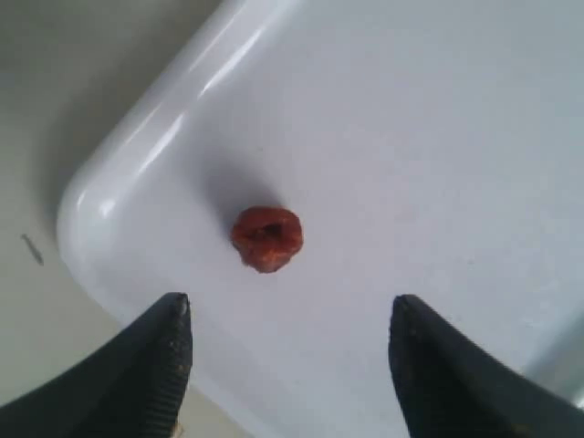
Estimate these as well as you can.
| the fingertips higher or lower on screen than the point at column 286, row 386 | higher |
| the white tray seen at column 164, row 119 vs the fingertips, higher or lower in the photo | higher |
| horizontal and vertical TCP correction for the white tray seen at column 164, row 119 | left by 0.045 metres / up by 0.042 metres |
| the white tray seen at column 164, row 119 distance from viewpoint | 0.167 metres |
